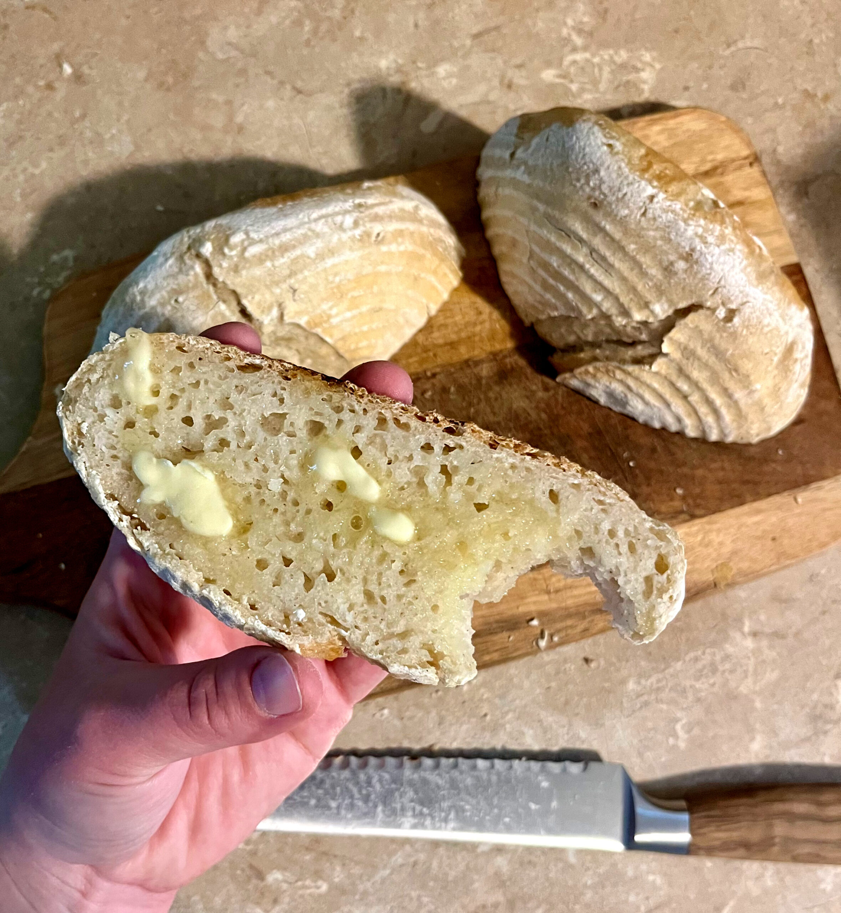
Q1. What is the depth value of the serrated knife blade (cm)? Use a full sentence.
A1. The serrated knife blade appears at a camera distance of 34.2 cm.

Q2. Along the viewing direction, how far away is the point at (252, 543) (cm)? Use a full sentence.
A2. From where the picture was taken, the point at (252, 543) is about 23.4 cm away.

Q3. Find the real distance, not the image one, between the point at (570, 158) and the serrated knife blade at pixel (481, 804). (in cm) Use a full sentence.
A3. The serrated knife blade at pixel (481, 804) lies at a distance from the point at (570, 158) of about 23.6 cm.

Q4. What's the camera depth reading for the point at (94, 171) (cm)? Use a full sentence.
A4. The distance from the camera to the point at (94, 171) is 40.0 cm.

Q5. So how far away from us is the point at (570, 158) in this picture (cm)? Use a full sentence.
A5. Relative to the camera, the point at (570, 158) sits at a depth of 32.6 cm.

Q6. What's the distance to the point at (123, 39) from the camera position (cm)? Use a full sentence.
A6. Looking through the camera, the point at (123, 39) is about 41.0 cm away.

